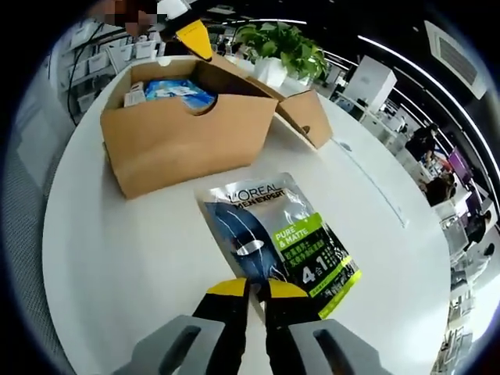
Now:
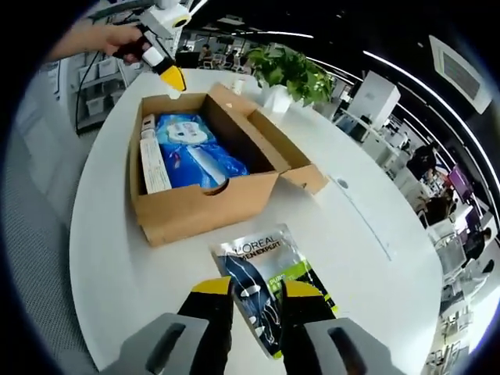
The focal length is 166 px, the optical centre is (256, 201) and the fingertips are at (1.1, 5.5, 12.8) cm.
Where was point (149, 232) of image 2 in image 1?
[122, 174]
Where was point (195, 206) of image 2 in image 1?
[178, 132]
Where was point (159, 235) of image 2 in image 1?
[135, 179]
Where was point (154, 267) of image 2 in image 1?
[127, 221]
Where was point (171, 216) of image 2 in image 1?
[149, 145]
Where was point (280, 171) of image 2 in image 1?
[279, 99]
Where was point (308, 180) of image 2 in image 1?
[311, 122]
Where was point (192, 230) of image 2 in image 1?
[175, 172]
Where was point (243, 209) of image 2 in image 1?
[237, 146]
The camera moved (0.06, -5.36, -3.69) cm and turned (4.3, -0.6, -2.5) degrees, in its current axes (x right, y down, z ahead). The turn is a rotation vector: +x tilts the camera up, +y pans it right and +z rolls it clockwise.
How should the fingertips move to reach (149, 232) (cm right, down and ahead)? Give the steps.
Same point in image 1: (122, 174)
Lens distortion: too large to triangulate
Estimated depth ≈ 14.0 cm
Right of the camera ≈ -10.8 cm
Down from the camera ≈ 3.2 cm
Offset = (right, down, depth) − fingertips = (-10.8, 3.2, 14.0) − (1.1, 5.5, 12.8) = (-11.9, -2.3, 1.2) cm
Between the fingers? no
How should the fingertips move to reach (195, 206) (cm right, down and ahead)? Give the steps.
Same point in image 1: (178, 132)
Lens distortion: too large to triangulate
Estimated depth ≈ 15.1 cm
Right of the camera ≈ -5.8 cm
Down from the camera ≈ 0.5 cm
Offset = (right, down, depth) − fingertips = (-5.8, 0.5, 15.1) − (1.1, 5.5, 12.8) = (-6.9, -5.0, 2.3) cm
Between the fingers? no
